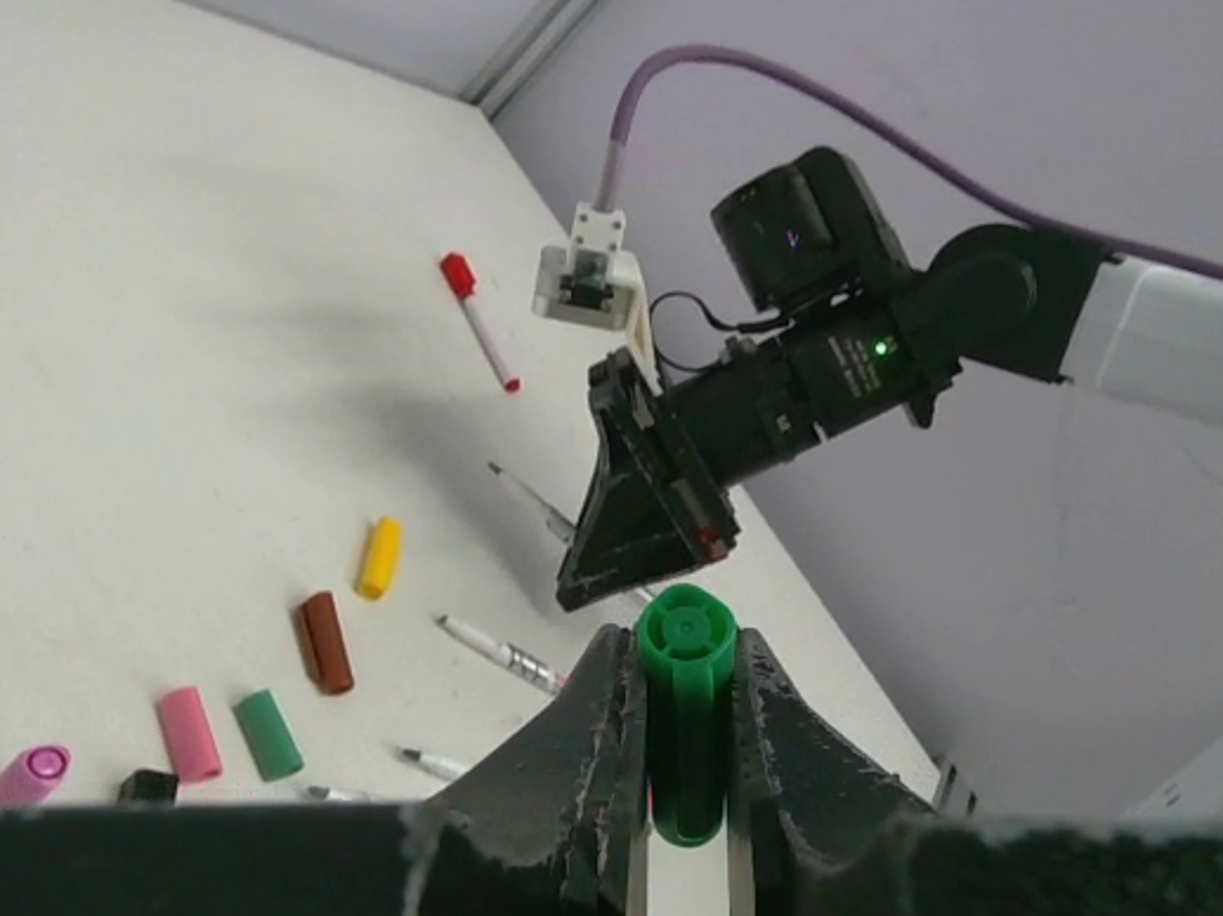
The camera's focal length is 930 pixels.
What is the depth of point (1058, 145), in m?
0.68
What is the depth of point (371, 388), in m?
0.48
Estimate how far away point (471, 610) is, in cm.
44.3
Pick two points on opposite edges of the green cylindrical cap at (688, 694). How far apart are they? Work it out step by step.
Actual size ≈ 3.7 cm
Edges: (688, 586), (688, 846)
Size in the image = 846 - 586 = 260 px
